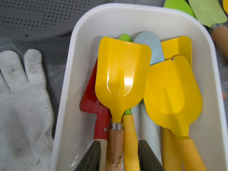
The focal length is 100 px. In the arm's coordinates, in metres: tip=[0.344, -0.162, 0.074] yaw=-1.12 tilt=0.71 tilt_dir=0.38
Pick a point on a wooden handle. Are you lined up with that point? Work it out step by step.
Wooden handle: pixel (114, 150)
Where the gripper would land if lowered vertically: (116, 138)
Gap right in the picture: about -0.002 m
Gap up in the picture: about -0.011 m
Picture right, in the arm's axes = (cos(yaw), sin(yaw)) = (cos(-1.12), sin(-1.12)) = (0.436, -0.900)
Picture up, in the arm's axes = (-sin(yaw), cos(yaw)) = (0.900, 0.436)
Move = gap right * picture right + gap up * picture up = -0.002 * (0.436, -0.900) + (-0.011) * (0.900, 0.436) = (-0.011, -0.003) m
Goal = tip + move = (0.344, -0.162) + (-0.011, -0.003) = (0.333, -0.165) m
Distance to move = sqrt((-0.011)^2 + (-0.003)^2) = 0.011 m
Lined up (within 0.02 m)? 0.011 < 0.02, so yes
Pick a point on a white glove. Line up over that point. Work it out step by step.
White glove: pixel (9, 103)
Where the gripper would land if lowered vertically: (116, 138)
Gap right in the picture: about -0.156 m
Gap up in the picture: about 0.045 m
Picture right, in the arm's axes = (cos(yaw), sin(yaw)) = (cos(-1.12), sin(-1.12)) = (0.436, -0.900)
Picture up, in the arm's axes = (-sin(yaw), cos(yaw)) = (0.900, 0.436)
Move = gap right * picture right + gap up * picture up = -0.156 * (0.436, -0.900) + 0.045 * (0.900, 0.436) = (-0.028, 0.160) m
Goal = tip + move = (0.344, -0.162) + (-0.028, 0.160) = (0.316, -0.002) m
Distance to move = sqrt((-0.028)^2 + 0.160^2) = 0.162 m
Lined up before the move (within 0.02 m)? 0.162 >= 0.02, so no
